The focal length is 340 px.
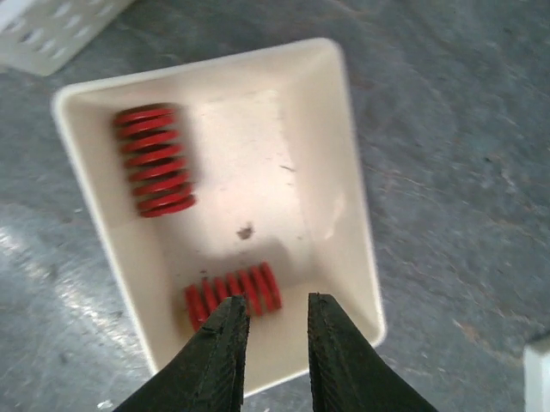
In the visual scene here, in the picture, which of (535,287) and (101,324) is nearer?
(101,324)

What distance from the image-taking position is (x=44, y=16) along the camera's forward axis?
0.408 feet

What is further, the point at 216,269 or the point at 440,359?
the point at 440,359

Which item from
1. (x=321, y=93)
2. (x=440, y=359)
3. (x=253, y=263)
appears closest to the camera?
(x=321, y=93)

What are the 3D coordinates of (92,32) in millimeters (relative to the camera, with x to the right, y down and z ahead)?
(-94, -89, 165)

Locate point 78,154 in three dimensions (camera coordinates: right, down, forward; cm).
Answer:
(-7.6, -2.1, 12.4)

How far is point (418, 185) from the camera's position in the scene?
242 mm

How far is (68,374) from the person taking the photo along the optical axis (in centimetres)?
20.2

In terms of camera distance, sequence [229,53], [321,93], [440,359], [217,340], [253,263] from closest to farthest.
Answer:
[217,340] → [321,93] → [229,53] → [253,263] → [440,359]

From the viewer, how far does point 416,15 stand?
0.721 feet

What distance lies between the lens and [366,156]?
228mm

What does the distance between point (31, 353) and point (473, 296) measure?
31.6cm

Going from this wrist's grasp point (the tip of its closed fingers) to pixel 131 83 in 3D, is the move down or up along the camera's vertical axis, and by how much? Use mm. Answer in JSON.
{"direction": "up", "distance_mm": 83}

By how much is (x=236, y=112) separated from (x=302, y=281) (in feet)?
0.384

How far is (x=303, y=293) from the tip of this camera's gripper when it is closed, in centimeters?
12.5

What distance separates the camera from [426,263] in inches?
10.06

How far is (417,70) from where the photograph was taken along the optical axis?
22.7 cm

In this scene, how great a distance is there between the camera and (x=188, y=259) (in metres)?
0.206

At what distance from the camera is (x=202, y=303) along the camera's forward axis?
196 millimetres

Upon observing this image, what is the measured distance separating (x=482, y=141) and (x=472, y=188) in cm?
3.6

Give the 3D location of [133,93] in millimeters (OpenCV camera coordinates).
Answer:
(-63, -50, 143)

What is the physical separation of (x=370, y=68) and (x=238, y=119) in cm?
9.5

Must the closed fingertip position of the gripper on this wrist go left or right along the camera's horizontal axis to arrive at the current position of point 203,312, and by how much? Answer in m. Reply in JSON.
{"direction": "left", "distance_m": 0.045}

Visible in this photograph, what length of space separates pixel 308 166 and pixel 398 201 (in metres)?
0.080

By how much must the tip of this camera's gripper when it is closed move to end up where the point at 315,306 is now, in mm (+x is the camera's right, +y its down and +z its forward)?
(8, -9, -9)

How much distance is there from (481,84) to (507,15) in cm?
5.1

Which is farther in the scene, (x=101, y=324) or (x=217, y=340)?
(x=101, y=324)
